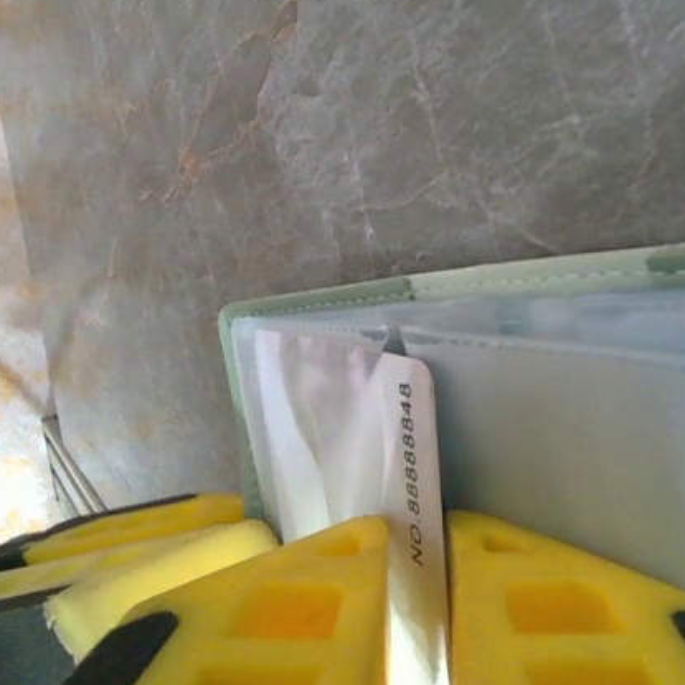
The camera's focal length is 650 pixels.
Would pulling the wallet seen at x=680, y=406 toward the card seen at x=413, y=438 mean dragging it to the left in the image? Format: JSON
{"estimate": "yes"}

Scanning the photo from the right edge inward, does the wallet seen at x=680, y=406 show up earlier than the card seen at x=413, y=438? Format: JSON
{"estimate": "yes"}

